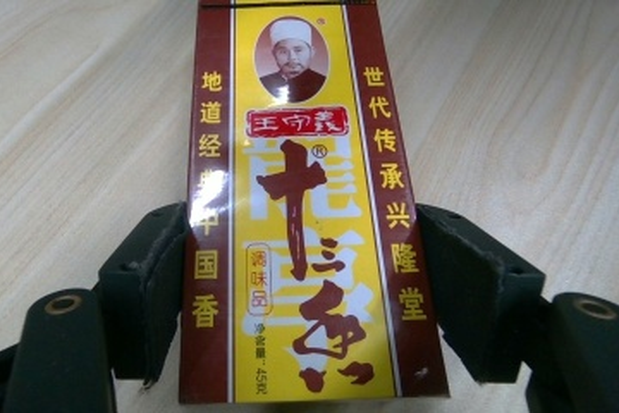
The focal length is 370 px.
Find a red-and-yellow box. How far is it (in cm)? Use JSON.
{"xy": [310, 320], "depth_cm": 7.9}
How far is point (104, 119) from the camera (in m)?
0.13
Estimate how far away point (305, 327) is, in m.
0.08
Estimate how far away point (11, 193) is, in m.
0.12
